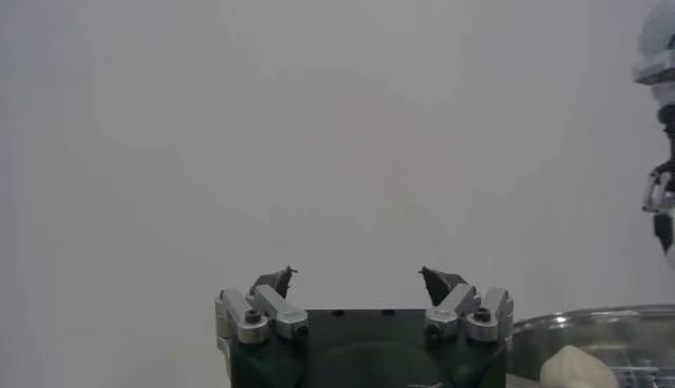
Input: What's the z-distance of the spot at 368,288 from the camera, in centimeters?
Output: 66.0
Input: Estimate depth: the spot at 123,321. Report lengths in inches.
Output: 25.5
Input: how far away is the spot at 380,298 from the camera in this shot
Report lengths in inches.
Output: 25.9
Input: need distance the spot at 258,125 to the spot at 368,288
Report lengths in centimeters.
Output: 37.9
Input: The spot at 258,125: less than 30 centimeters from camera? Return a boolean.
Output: False
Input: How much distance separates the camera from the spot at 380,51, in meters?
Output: 0.699
